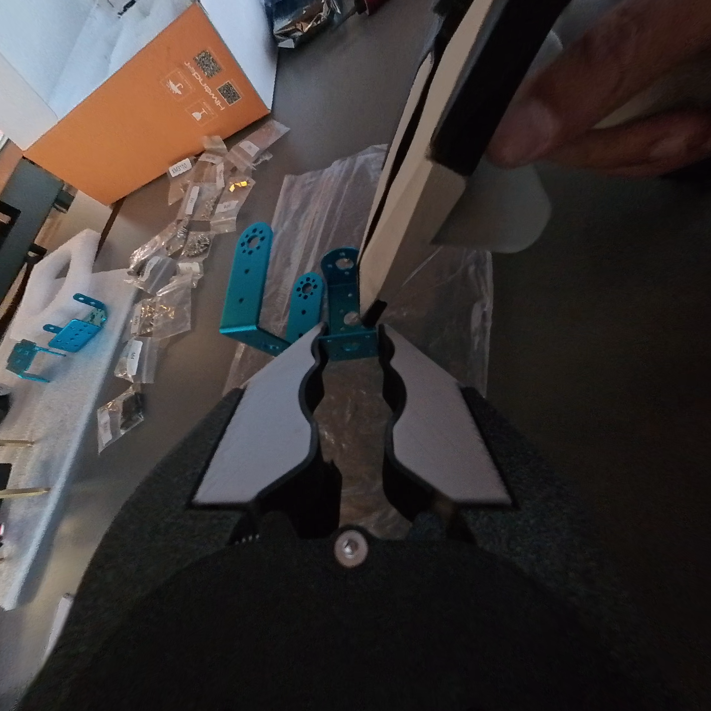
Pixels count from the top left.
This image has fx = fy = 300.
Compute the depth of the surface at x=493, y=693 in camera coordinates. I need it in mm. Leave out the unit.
38
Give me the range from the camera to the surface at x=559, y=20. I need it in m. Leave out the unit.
0.092
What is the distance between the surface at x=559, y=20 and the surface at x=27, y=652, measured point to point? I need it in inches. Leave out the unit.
18.3
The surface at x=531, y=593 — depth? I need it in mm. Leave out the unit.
46
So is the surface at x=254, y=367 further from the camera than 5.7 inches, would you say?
yep
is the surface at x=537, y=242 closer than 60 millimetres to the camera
nope
